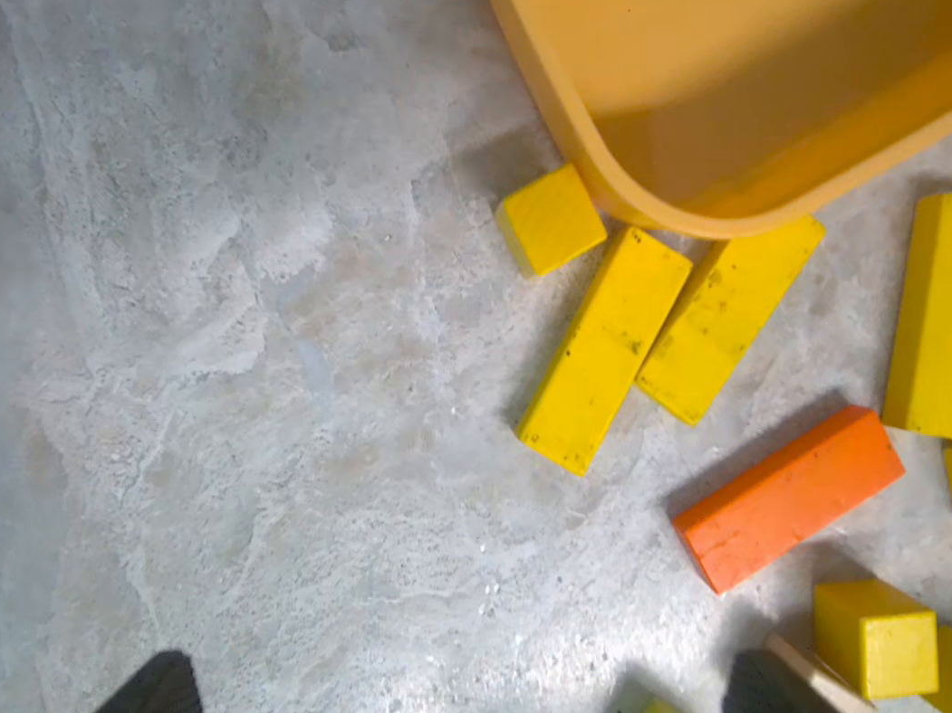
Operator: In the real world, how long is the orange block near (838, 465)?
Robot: 90 millimetres
